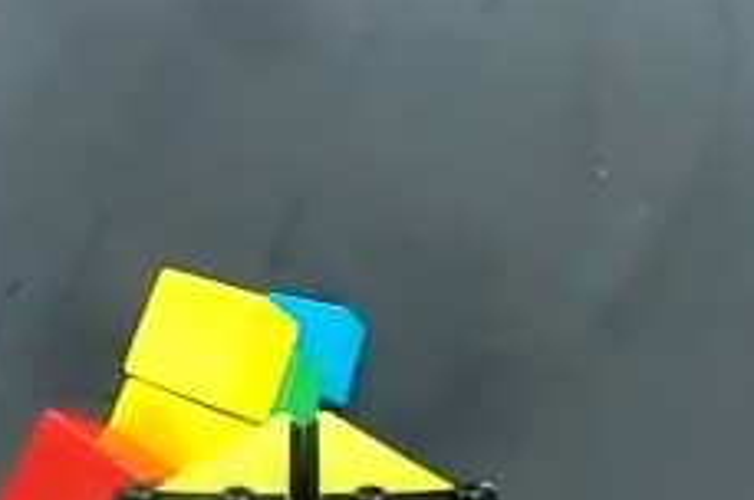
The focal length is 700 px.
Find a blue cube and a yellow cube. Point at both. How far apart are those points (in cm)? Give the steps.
Blue cube: at (330, 333), depth ≈ 22.2 cm
Yellow cube: at (215, 343), depth ≈ 16.5 cm
Difference across the image ≈ 3.3 cm
Depth difference = 22.2 - 16.5 = 5.7 cm
Straight-line distance = √(difference across the image² + depth difference²) = √(3.3² + 5.7²) = 6.6 cm
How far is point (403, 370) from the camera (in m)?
0.237
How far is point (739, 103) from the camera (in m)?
0.242
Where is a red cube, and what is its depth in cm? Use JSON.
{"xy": [67, 475], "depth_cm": 12.8}
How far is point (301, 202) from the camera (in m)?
0.281
